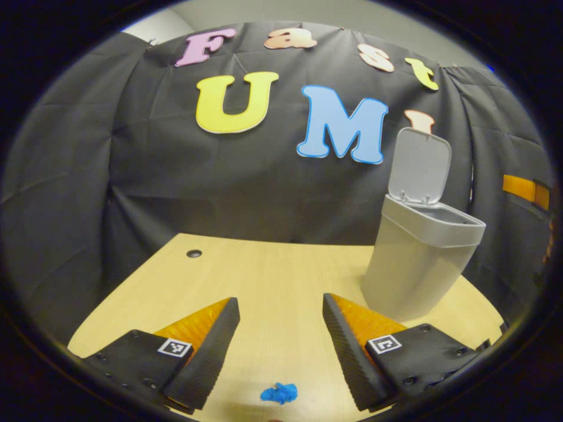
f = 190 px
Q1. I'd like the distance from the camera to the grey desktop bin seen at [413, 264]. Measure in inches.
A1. 10.8 in

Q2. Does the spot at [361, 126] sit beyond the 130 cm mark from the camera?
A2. No

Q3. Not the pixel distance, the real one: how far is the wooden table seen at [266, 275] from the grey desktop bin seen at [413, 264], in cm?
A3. 37.8 cm

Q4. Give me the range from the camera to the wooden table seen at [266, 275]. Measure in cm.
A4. 49.7 cm

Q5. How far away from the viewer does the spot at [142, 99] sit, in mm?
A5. 506 mm

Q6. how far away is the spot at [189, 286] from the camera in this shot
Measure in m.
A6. 0.408 m

